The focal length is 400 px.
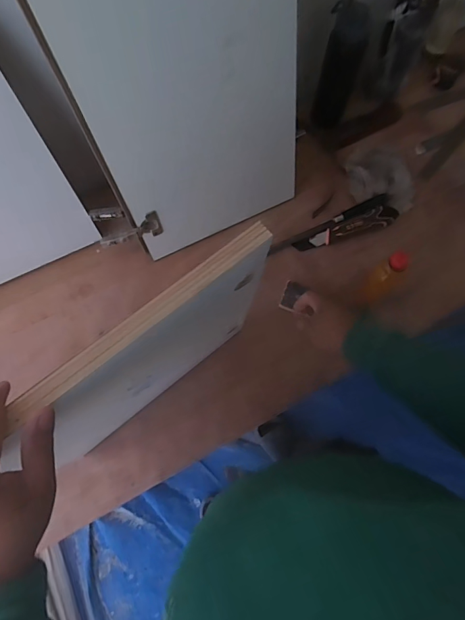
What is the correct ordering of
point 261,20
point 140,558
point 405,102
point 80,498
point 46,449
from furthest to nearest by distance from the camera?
point 140,558
point 405,102
point 80,498
point 261,20
point 46,449

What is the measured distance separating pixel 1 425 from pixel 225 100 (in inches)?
23.60

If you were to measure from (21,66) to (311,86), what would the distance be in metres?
0.601

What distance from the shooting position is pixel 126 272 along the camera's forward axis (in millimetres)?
855

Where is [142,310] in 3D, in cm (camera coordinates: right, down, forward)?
(-7.7, 0.0, 33.9)

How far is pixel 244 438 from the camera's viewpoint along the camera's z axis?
1.367m

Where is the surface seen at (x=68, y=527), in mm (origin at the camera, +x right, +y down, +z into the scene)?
(-299, 397, 720)

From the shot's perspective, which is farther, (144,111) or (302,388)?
(302,388)

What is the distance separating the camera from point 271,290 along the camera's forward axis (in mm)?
858

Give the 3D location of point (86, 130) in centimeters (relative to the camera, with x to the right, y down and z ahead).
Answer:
(-21.5, -26.6, 58.3)

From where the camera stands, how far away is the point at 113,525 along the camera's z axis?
1.293m

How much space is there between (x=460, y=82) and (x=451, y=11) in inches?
8.32

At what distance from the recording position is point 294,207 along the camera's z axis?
0.896 meters

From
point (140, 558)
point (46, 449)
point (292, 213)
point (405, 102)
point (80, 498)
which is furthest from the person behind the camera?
point (140, 558)

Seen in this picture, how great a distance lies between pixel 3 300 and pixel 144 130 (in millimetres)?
493

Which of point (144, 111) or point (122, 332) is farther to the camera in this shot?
point (144, 111)

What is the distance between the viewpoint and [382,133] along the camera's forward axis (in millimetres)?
960

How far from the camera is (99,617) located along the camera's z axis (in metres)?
1.224

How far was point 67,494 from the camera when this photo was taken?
0.713 m

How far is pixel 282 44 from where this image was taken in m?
0.618

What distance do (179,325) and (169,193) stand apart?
25.3cm

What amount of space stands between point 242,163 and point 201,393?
466 mm
